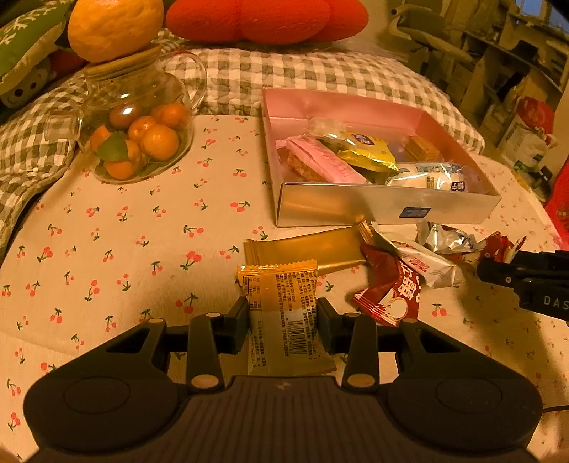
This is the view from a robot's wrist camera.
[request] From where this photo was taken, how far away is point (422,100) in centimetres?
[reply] ~34.9 cm
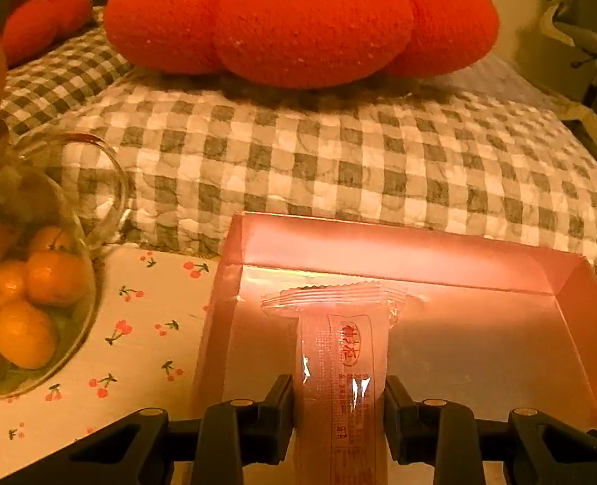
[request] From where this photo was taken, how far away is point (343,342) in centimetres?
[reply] ~13.7 cm
